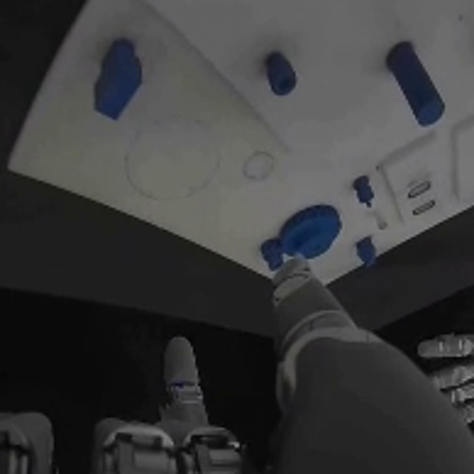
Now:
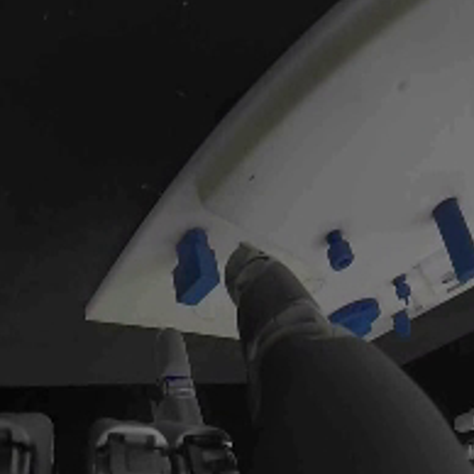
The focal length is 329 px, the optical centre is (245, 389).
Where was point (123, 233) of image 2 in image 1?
[48, 50]
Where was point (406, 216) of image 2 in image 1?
[359, 54]
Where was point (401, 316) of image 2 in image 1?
[367, 245]
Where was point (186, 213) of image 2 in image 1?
[112, 14]
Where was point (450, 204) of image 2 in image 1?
[406, 49]
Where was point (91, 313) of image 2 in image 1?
[13, 163]
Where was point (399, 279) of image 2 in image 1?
[360, 182]
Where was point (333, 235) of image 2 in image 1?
[274, 57]
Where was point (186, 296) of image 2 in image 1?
[105, 101]
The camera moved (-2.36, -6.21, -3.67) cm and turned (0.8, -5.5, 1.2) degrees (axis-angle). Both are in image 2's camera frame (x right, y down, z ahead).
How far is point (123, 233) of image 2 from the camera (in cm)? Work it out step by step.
Match in image 1: (48, 50)
Lens distortion: too large to triangulate
Estimated depth ≈ 15.4 cm
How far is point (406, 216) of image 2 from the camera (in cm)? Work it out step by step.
Match in image 1: (359, 54)
Lens distortion: too large to triangulate
Estimated depth ≈ 16.8 cm
